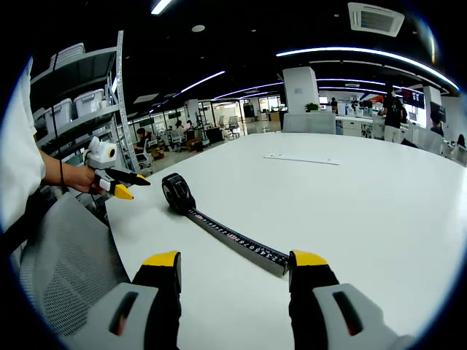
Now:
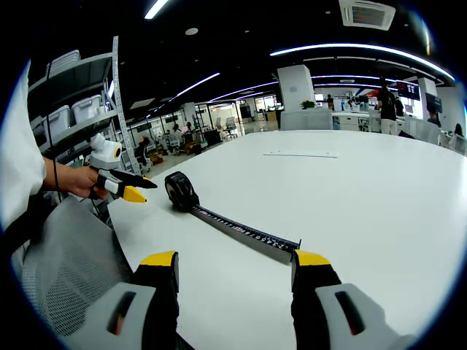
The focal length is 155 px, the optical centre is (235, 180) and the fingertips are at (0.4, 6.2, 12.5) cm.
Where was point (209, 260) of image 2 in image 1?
[203, 267]
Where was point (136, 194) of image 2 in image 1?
[126, 193]
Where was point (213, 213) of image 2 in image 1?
[209, 218]
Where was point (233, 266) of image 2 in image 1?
[225, 275]
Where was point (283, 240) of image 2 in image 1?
[277, 252]
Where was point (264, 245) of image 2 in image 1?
[258, 256]
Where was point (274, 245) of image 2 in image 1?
[268, 257]
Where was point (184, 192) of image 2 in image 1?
[180, 195]
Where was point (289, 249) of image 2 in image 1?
[283, 262]
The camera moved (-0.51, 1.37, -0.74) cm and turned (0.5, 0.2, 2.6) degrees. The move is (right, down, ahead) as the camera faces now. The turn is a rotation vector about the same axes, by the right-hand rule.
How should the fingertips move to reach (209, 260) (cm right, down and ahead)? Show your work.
Match in image 1: (203, 267)
Lens distortion: too large to triangulate
Estimated depth ~ 20.0 cm
Right of the camera ~ -3.8 cm
Down from the camera ~ 11.6 cm
Offset = (right, down, depth) - fingertips = (-3.8, 11.6, 20.0) - (0.4, 6.2, 12.5) = (-4.2, 5.4, 7.5) cm
Between the fingers? no
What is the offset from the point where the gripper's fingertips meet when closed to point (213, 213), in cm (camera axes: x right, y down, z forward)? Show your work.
Match in image 1: (209, 218)
Lens distortion: small
Corrected for the turn = (209, 218) rotated by (-0.5, -0.2, -2.6) degrees = (210, 221)
Disparity in y = 221 - 213 = 8 px, too small to triangulate
Estimated depth ~ 29.9 cm
Right of the camera ~ -4.4 cm
Down from the camera ~ 6.5 cm
Offset = (right, down, depth) - fingertips = (-4.4, 6.5, 29.9) - (0.4, 6.2, 12.5) = (-4.8, 0.3, 17.4) cm
Between the fingers? no
